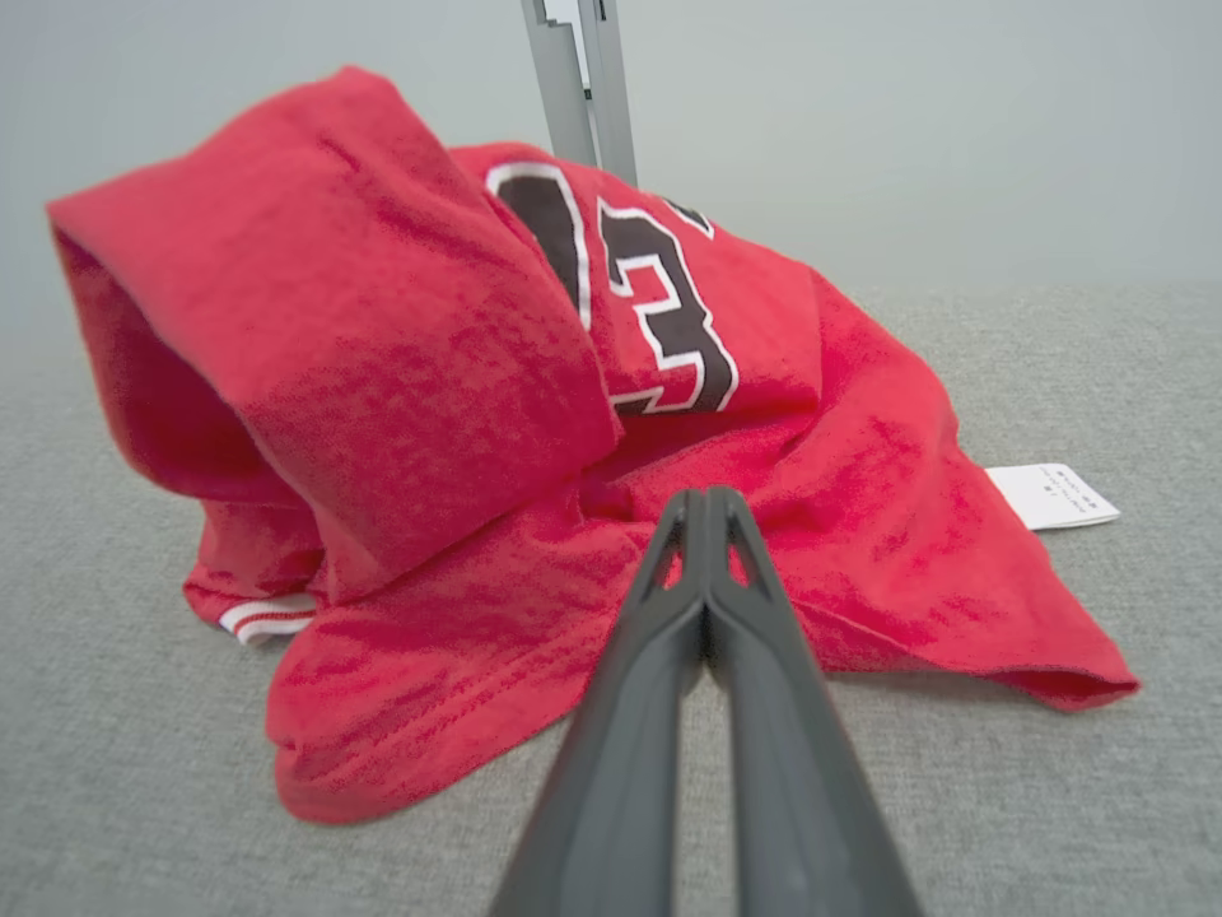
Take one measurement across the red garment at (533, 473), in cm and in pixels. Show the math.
Real size ≈ 23.8 cm
Endpoints: (217, 622), (868, 317)
Size in the image = √((868 − 217)² + (622 − 317)²) = 719 px
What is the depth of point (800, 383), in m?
0.212
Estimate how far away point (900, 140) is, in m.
0.556
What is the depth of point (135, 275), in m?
0.096
